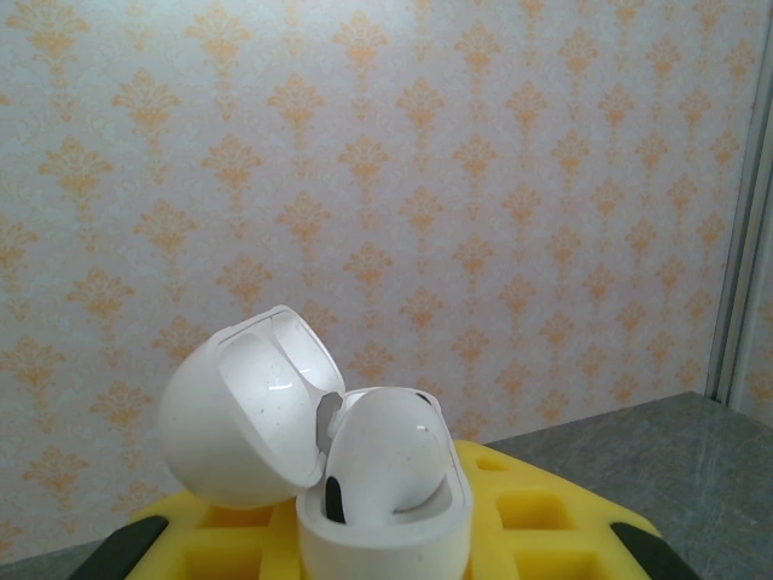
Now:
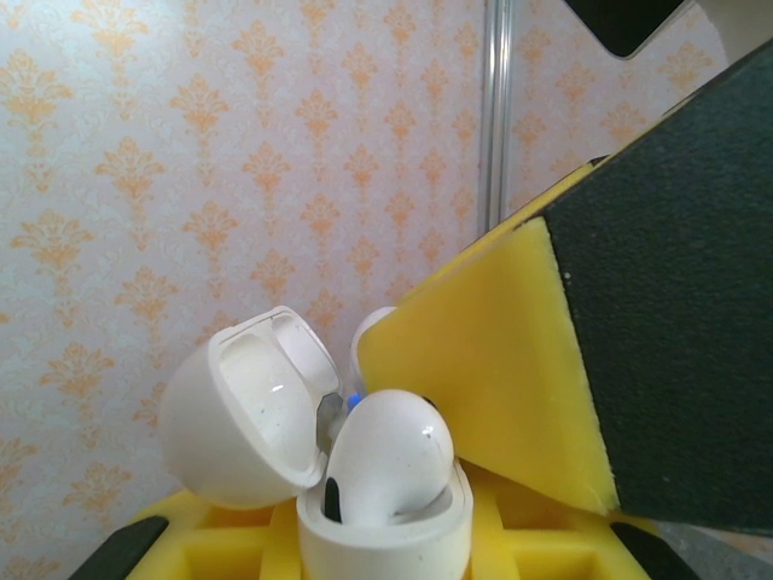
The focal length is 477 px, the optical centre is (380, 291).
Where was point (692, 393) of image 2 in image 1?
out of view
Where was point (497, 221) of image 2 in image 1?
[769, 169]
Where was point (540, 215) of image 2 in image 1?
moved
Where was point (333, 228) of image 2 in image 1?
[581, 167]
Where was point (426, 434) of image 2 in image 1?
moved
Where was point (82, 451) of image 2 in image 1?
[364, 329]
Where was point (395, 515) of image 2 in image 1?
moved
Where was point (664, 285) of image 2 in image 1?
out of view
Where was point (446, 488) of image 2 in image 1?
moved
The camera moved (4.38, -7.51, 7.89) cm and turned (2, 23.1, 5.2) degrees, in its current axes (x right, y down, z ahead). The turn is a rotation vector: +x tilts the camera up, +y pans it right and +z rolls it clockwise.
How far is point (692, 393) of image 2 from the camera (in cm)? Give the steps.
In image 1: out of view, so can't triangulate
Depth ≈ 5.1 cm
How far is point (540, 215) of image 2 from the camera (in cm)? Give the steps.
In image 1: it moved, so can't triangulate
Depth ≈ 5.3 cm
